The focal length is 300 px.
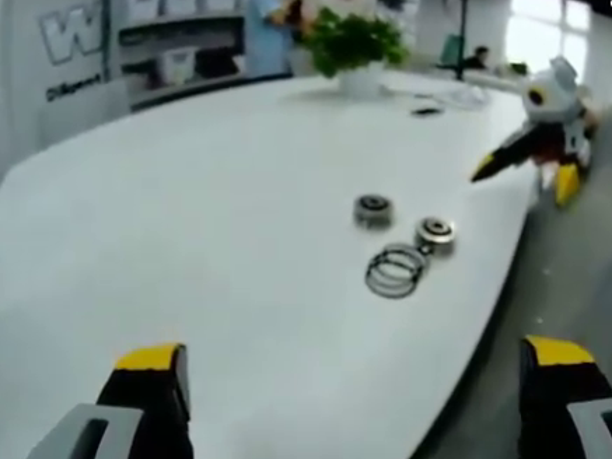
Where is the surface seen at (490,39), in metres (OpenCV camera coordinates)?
(2.983, -3.165, 3.486)

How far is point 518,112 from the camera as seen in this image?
2.950 ft

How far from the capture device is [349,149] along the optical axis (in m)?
0.492

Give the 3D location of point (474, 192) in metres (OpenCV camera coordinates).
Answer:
(0.227, -0.049, 0.356)

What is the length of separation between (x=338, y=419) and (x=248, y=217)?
23.0 cm

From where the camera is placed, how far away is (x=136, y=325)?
0.663ft

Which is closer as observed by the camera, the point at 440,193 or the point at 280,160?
the point at 440,193

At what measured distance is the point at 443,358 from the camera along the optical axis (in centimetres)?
17.1

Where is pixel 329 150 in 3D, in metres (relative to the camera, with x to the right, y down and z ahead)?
(0.039, -0.133, 0.489)

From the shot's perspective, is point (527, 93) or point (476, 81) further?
point (476, 81)

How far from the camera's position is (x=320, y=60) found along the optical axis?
0.848m

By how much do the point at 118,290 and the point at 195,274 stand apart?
80 millimetres

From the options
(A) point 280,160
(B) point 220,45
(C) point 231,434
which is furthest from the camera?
(B) point 220,45

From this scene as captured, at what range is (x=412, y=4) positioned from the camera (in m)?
3.404

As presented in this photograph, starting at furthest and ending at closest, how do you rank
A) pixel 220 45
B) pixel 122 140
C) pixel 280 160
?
pixel 220 45 → pixel 122 140 → pixel 280 160

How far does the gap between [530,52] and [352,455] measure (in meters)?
5.432

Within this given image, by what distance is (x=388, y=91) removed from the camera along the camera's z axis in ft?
3.330

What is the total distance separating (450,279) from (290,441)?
0.182m

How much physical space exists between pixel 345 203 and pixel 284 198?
7.3cm

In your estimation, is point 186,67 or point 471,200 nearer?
point 471,200

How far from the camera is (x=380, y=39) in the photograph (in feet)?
2.428

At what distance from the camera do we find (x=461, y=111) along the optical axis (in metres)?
0.792

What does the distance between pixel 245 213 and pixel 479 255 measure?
0.252 meters
